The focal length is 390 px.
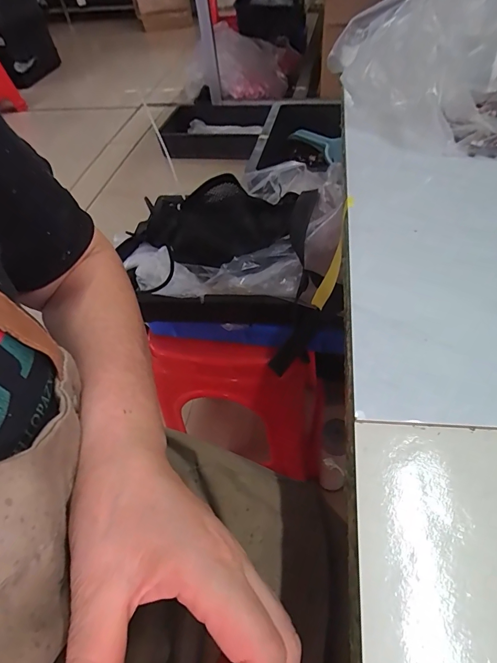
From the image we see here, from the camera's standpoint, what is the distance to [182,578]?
0.139 meters

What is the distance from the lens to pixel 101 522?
15.8 centimetres

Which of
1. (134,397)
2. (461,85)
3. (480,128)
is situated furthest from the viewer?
(461,85)

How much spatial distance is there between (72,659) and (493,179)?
0.451 metres

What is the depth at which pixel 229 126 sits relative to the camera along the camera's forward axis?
2.560 meters

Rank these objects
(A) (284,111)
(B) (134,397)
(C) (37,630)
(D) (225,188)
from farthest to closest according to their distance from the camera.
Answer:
1. (A) (284,111)
2. (D) (225,188)
3. (B) (134,397)
4. (C) (37,630)

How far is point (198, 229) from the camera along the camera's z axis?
0.594 metres

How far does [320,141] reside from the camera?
1036 millimetres

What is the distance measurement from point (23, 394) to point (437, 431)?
19.7cm

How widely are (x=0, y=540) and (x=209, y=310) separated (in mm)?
453

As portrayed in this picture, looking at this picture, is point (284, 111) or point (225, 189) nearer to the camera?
point (225, 189)

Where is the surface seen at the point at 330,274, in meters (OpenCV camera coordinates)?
(0.083, -0.053, 0.400)

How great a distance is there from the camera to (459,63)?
422 mm

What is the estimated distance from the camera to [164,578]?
0.467 ft

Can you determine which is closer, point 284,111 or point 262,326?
point 262,326

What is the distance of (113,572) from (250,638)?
0.061 meters

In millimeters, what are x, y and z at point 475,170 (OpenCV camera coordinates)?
(213, -145, 378)

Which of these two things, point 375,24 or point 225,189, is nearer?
point 375,24

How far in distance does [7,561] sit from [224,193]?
0.558 m

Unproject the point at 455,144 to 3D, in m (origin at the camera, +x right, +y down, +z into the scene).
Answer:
(0.198, -0.172, 0.390)

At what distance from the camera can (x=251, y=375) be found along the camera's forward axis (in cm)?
66.6

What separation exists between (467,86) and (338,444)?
582 millimetres

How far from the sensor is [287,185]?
635mm
